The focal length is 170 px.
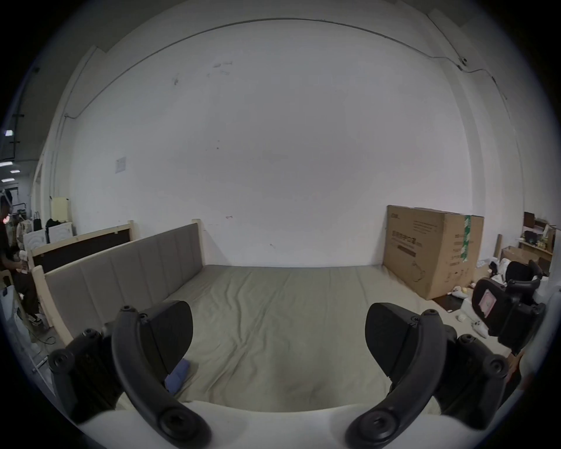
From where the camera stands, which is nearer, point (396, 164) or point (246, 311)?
point (246, 311)

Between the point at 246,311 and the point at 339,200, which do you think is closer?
the point at 246,311

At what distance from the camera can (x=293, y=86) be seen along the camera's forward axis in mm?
1026

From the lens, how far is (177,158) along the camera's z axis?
1.166 m

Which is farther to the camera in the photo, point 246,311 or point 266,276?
point 266,276

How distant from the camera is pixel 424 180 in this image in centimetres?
108.1

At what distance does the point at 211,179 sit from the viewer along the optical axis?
1185mm

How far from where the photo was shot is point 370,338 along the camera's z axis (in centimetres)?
7.1

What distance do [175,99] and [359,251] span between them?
216.3 cm

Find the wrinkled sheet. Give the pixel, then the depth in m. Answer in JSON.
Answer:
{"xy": [273, 304], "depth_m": 0.772}

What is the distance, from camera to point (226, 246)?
1.260 m

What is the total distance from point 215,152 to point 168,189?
0.537 meters

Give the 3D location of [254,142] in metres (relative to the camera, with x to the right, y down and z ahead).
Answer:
(-0.194, -0.618, 1.128)

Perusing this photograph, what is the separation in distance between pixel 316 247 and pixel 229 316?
0.797 m

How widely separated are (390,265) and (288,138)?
4.069ft

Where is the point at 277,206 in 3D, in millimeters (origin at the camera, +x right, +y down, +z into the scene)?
(-24, -138, 1197)

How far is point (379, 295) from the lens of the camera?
775 millimetres

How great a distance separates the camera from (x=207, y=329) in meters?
0.559
